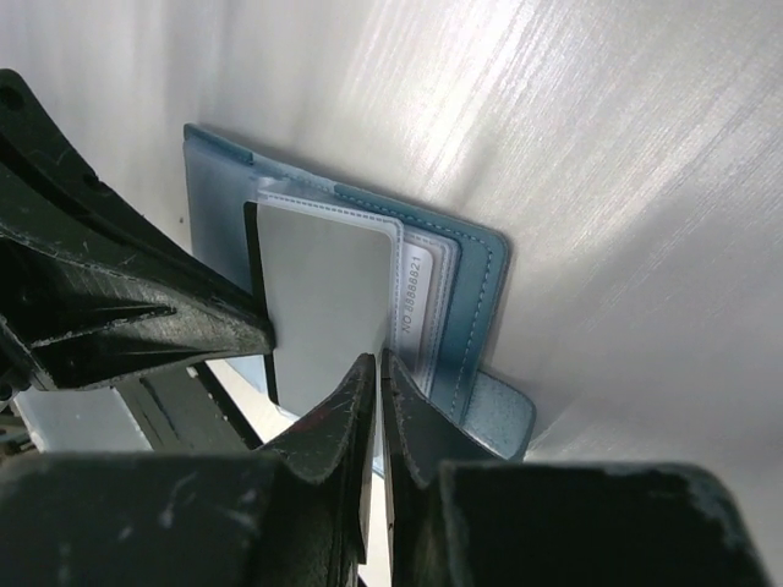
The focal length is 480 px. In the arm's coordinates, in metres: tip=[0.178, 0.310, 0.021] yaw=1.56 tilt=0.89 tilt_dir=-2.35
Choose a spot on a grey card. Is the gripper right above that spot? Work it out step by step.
Grey card: at (327, 268)
Going straight down, the gripper lands at: (401, 352)
Gap right in the image ≈ -0.019 m
Gap up in the image ≈ 0.028 m
Image right, in the arm's axes = (cos(yaw), sin(yaw)) = (cos(1.56), sin(1.56)) = (0.011, 1.000)
Image up, in the arm's axes = (-sin(yaw), cos(yaw)) = (-1.000, 0.011)
Move = gap right × image right + gap up × image up = -0.019 × (0.011, 1.000) + 0.028 × (-1.000, 0.011) = (-0.028, -0.019) m
Target = tip + move = (0.178, 0.310) + (-0.028, -0.019) = (0.150, 0.291) m
Distance to move = √((-0.028)² + (-0.019)²) = 0.034 m
Lined up (within 0.02 m)? 0.034 ≥ 0.02, so no
